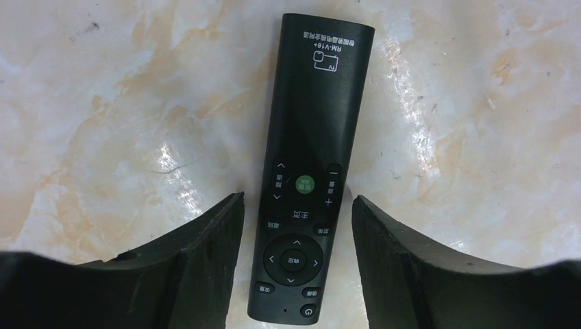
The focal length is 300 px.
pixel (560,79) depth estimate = 5.6 inches
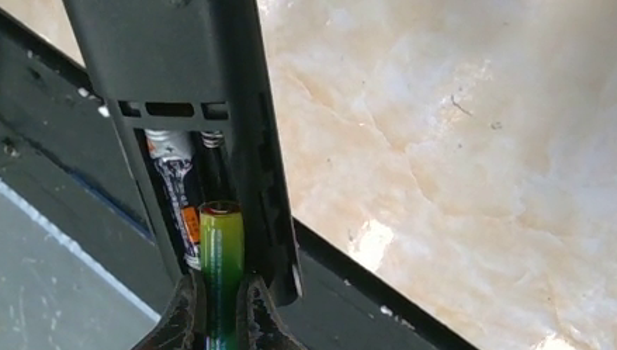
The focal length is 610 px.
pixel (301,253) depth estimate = 11.9 inches
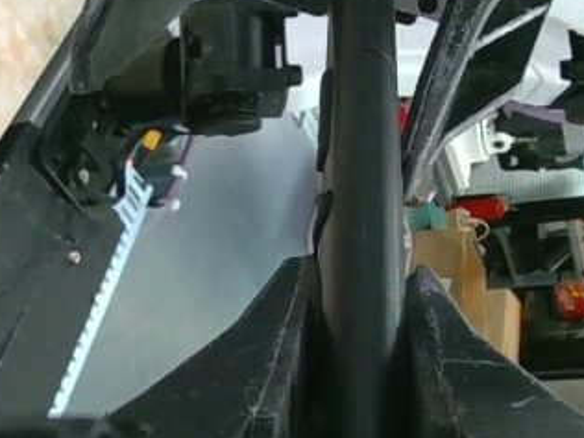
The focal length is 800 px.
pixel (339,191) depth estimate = 5.1 inches
